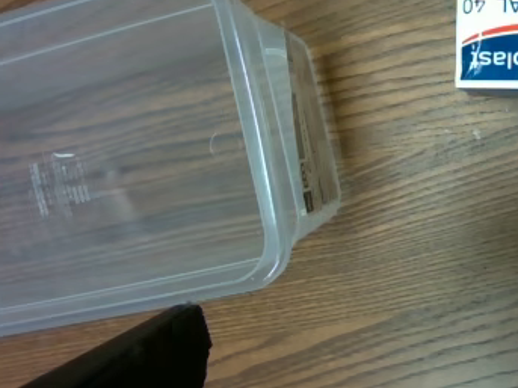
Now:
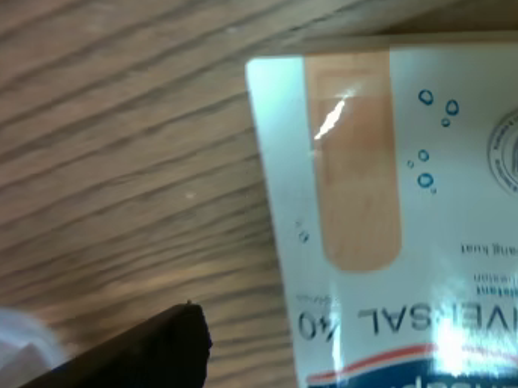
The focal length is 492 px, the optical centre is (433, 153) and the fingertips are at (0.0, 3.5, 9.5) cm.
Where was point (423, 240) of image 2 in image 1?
out of view
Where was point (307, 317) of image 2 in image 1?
[468, 0]
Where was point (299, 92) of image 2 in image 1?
out of view
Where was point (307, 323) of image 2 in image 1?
[468, 3]
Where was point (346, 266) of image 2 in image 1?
out of view
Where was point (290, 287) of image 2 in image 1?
out of view
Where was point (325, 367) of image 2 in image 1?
[474, 31]
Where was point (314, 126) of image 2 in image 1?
out of view
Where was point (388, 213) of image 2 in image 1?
out of view
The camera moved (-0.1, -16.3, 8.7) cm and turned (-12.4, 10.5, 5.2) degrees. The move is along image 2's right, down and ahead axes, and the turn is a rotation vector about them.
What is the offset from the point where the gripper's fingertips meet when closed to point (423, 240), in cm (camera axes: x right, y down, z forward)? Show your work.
In image 1: out of view, so can't triangulate
Depth ≈ 11.9 cm
Right of the camera = (x − centre x) × depth ÷ focal length = (423 − 433) × 11.9 ÷ 492 = -0.2 cm
Down from the camera = (y − centre y) × depth ÷ focal length = (240 − 153) × 11.9 ÷ 492 = 2.1 cm
From the fingertips = (right, down, depth) − fingertips = (-0.2, 2.1, 11.9) − (0.0, 3.5, 9.5) = (-0.2, -1.4, 2.4) cm
If I closed now, would that point be between the fingertips? no
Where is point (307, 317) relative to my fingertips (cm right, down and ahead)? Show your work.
In image 1: (468, 0)
Lens distortion: small
Without the rotation = (468, 0) rotated by (12.4, -10.5, -5.2) degrees = (355, -128)
Parallax in y = -128 − 317 = -445 px
Pixels from centre = -128 − 153 = -281 px
Depth = (focal length × move down − pixels from centre × move ahead) ÷ parallax = (492 × (-16.3) − (-281) × 8.7) ÷ (-445) = (-8019.6 − (-2444.7)) ÷ (-445) = -5574.9 ÷ (-445) = 12.5 cm
Right of the camera = (x − centre x) × depth ÷ focal length = (307 − 433) × 12.5 ÷ 492 = -3.2 cm
Down from the camera = (y − centre y) × depth ÷ focal length = (317 − 153) × 12.5 ÷ 492 = 4.2 cm
From the fingertips = (right, down, depth) − fingertips = (-3.2, 4.2, 12.5) − (0.0, 3.5, 9.5) = (-3.2, 0.7, 3.0) cm
If I closed now, would that point be between the fingertips? no
